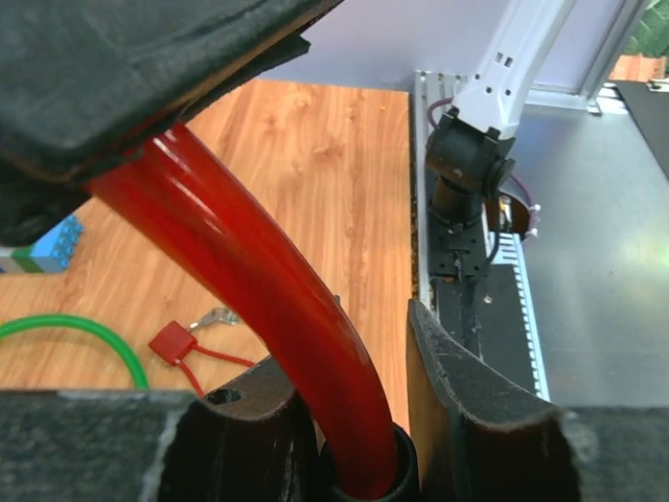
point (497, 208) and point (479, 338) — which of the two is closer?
point (479, 338)

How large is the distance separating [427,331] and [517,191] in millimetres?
540

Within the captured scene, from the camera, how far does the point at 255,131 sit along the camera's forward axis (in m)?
0.66

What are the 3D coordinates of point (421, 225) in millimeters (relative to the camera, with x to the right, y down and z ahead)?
(109, -32, 554)

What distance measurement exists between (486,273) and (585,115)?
1.276 feet

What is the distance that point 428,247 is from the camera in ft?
1.75

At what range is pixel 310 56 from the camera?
744 millimetres

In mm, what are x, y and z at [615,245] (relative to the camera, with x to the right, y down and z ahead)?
(359, -8, 544)

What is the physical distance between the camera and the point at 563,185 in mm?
603

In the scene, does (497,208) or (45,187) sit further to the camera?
(497,208)

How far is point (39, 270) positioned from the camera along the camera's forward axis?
1.673 ft

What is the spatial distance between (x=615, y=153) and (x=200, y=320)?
628 millimetres

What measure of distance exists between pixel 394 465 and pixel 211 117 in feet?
2.16

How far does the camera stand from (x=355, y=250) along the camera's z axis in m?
0.54

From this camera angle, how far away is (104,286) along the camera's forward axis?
50.6 cm

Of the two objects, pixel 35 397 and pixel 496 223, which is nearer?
pixel 35 397

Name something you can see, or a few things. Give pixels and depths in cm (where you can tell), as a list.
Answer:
- red cable (241, 246)
- padlock (175, 342): 44.6 cm
- dark plug (408, 461): 8.7 cm

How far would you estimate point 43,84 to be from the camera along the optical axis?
3.8 cm
